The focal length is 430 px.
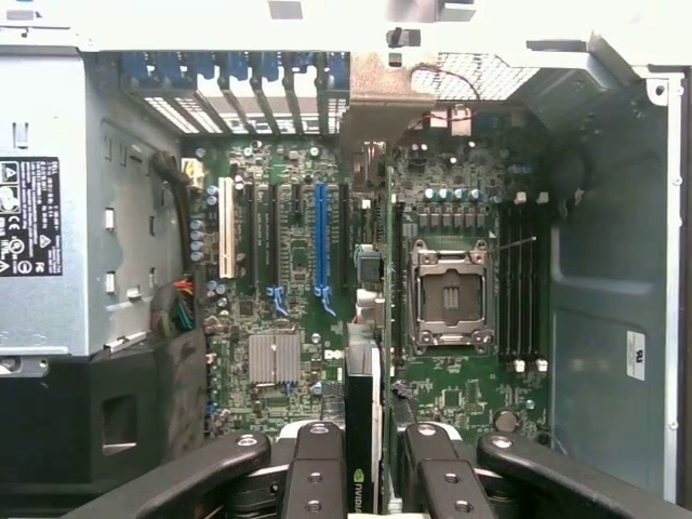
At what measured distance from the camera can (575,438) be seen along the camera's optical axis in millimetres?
344

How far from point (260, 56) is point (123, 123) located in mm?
99

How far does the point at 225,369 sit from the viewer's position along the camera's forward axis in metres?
0.378

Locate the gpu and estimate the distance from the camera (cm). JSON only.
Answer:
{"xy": [362, 431], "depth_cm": 12.0}

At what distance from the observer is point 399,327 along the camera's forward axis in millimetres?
380

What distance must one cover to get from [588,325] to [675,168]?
0.138 m

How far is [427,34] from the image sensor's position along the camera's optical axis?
229 mm

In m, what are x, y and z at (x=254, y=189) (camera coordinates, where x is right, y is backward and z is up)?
(-0.078, -0.369, 0.065)

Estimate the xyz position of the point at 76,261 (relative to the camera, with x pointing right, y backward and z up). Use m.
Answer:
(-0.146, -0.229, 0.002)

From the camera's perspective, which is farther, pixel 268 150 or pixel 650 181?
pixel 268 150

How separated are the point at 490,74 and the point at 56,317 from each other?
12.16 inches

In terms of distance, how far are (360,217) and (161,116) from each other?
17.7 centimetres

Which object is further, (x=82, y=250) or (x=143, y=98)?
(x=143, y=98)

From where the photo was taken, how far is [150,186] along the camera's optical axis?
314 mm

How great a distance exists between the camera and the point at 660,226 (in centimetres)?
24.5

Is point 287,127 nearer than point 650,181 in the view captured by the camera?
No

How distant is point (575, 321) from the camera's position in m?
0.347

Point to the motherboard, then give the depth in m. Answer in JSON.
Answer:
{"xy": [292, 324], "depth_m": 0.376}

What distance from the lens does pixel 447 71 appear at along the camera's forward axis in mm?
267

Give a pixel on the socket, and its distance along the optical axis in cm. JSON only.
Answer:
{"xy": [449, 293], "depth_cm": 38.1}
